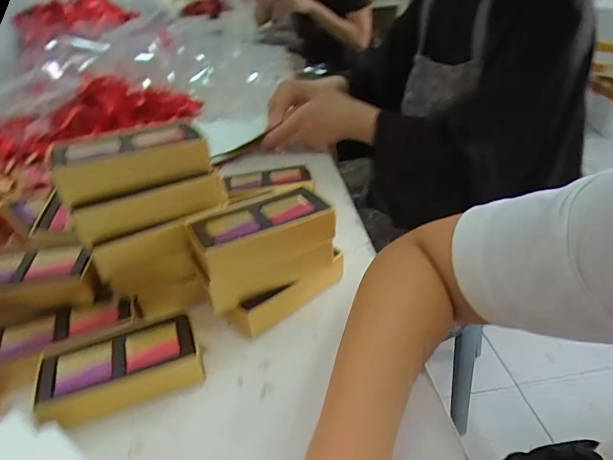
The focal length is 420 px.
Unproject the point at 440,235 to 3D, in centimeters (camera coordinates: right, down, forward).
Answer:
(9.9, 0.4, 31.1)

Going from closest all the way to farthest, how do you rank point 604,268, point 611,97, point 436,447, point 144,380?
point 604,268 → point 436,447 → point 144,380 → point 611,97

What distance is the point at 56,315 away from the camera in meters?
0.36

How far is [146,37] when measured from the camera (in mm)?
913

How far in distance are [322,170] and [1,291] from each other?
39.0 cm

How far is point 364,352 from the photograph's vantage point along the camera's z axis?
10.68 inches

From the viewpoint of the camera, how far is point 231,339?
36.4 centimetres

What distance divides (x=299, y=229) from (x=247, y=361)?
116 millimetres

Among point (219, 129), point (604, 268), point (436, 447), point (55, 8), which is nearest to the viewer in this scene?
point (604, 268)

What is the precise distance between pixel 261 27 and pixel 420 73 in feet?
5.09

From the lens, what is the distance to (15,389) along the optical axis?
12.82 inches

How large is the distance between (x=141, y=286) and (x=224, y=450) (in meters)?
0.16

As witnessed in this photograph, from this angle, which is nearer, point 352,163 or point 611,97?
point 352,163

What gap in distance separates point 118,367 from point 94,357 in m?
0.03

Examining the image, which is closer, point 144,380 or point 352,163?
point 144,380

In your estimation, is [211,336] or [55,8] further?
[55,8]

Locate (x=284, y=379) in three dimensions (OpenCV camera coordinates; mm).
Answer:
(-17, 117, 329)

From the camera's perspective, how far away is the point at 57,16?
107.0 cm

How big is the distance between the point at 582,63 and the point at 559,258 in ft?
1.56

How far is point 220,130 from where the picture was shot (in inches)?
31.64

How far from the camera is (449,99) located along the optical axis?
695 mm

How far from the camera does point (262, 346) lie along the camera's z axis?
0.36 metres

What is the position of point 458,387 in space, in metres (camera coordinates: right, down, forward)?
(0.343, 0.355, 0.950)
